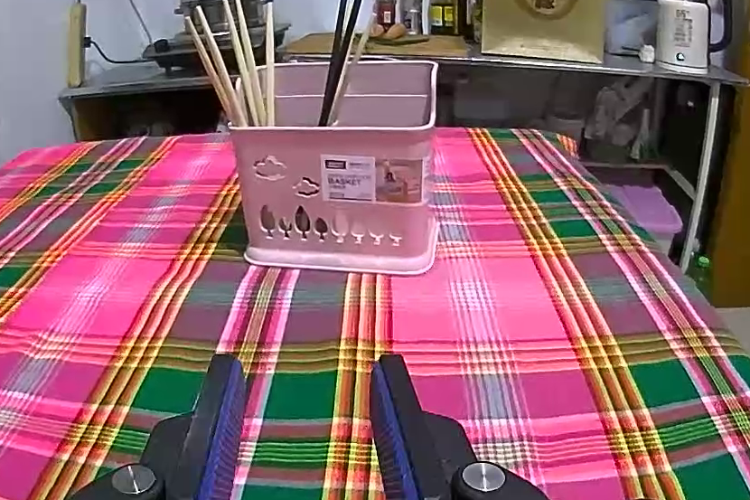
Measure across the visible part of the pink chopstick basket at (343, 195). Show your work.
True size ≈ 14.0 cm
Opposite edges: (238, 168), (432, 167)
Size in pixels = √((432 − 238)² + (168 − 167)²) = 194 px
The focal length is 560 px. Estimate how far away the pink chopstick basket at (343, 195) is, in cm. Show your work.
Depth = focal length × true size ÷ size in pixels = 560 × 14.0 ÷ 194 = 40.4 cm
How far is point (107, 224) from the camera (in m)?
0.519
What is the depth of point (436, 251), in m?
0.430
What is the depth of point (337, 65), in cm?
39.8
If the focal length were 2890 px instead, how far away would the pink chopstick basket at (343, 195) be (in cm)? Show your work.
Depth = focal length × true size ÷ size in pixels = 2890 × 14.0 ÷ 194 = 208.6 cm
